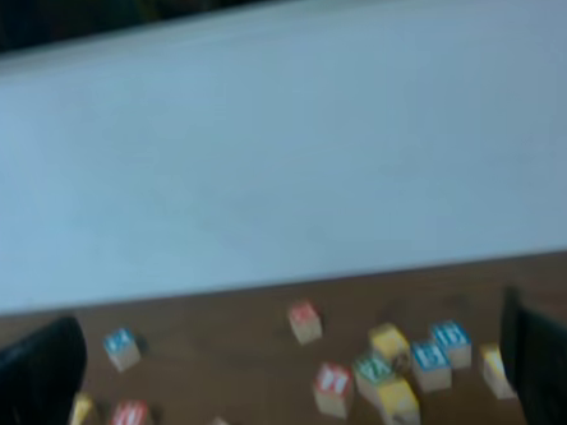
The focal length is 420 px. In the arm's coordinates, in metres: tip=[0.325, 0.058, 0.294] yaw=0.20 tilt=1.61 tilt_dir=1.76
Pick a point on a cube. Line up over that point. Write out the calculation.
Cube: pixel (333, 389)
Going straight down, the gripper lands: below the picture
Error right in the picture ≈ -0.008 m
Error up in the picture ≈ 0.230 m
Picture right, in the arm's axes = (cos(yaw), sin(yaw)) = (cos(0.20), sin(0.20)) = (0.980, 0.199)
Picture up, in the arm's axes = (-sin(yaw), cos(yaw)) = (-0.199, 0.980)
Move = error right × picture right + error up × picture up = -0.008 × (0.980, 0.199) + 0.230 × (-0.199, 0.980) = (-0.054, 0.224) m
Goal = tip + move = (0.325, 0.058) + (-0.054, 0.224) = (0.271, 0.282) m
Distance to move = √((-0.054)² + 0.224²) = 0.230 m
Lined up already (within 0.02 m)? 0.230 ≥ 0.02, so no
